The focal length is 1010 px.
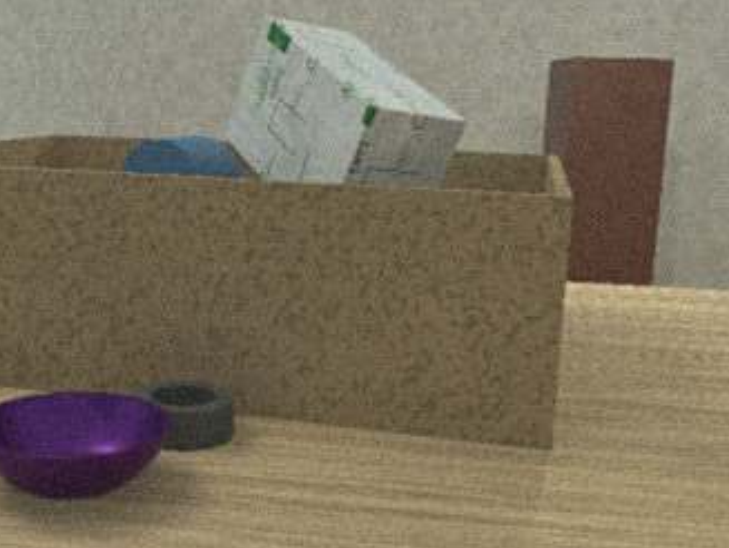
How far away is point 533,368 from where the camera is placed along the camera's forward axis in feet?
1.592

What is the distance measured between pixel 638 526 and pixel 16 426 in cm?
26.0

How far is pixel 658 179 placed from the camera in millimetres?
2650

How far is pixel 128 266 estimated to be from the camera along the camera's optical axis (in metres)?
0.508

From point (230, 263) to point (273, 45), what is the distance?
5.87 inches

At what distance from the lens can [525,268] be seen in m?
0.478

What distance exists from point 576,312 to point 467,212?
343 mm

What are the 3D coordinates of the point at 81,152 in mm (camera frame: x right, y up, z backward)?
(-232, 100, -810)

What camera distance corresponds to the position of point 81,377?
1.718 ft

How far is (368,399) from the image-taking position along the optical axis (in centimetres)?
50.1

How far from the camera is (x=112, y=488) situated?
39.4 centimetres

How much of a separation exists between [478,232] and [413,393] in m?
0.084

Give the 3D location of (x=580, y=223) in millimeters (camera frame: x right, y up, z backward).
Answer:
(548, 129, -2678)

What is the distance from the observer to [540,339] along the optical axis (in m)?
0.482

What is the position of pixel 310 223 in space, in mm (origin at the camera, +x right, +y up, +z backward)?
(-26, 24, -489)

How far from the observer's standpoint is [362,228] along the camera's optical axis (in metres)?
0.486
